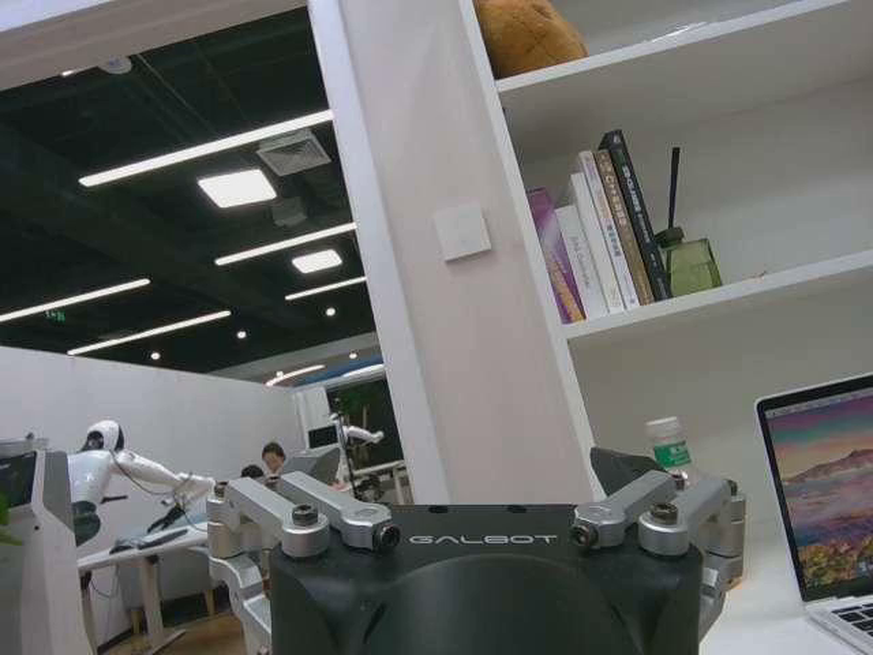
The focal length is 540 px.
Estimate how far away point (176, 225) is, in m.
5.792
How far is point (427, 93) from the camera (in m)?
0.995
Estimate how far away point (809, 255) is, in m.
0.882
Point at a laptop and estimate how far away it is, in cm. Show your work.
Position in the image: (825, 493)
Endpoints: (814, 388), (814, 618)
Span in pixels = 618 - 388 = 230 px
Real span ~ 21.7 cm
Depth = focal length * real span / span in pixels = 540 * 21.7 / 230 = 50.9 cm
